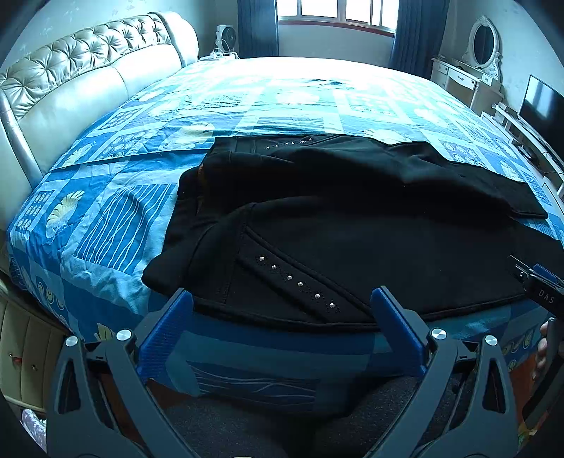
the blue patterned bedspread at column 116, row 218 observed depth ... 266 millimetres.
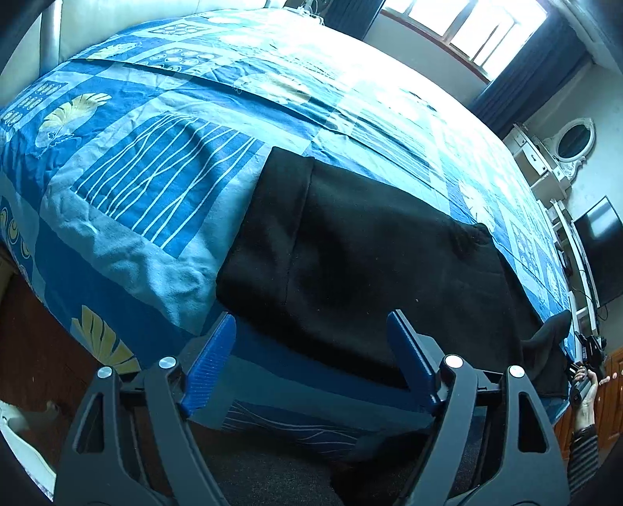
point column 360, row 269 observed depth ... 171 millimetres.
